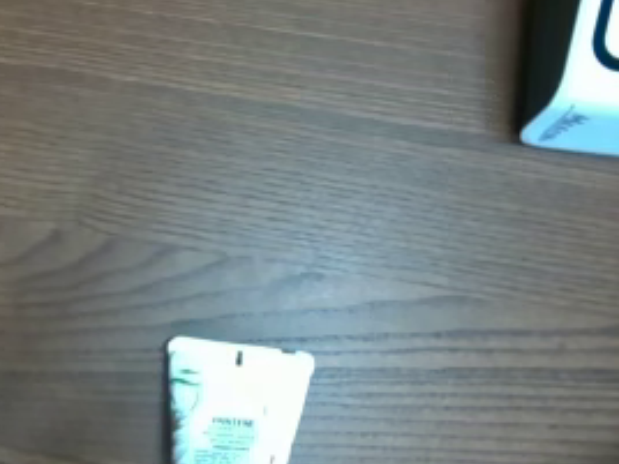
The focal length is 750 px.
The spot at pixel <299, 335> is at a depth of 41.8 cm.
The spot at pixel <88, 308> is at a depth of 39.6 cm.
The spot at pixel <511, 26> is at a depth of 47.3 cm.
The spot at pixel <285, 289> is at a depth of 42.1 cm.
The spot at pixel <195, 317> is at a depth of 40.8 cm.
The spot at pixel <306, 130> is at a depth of 43.8 cm.
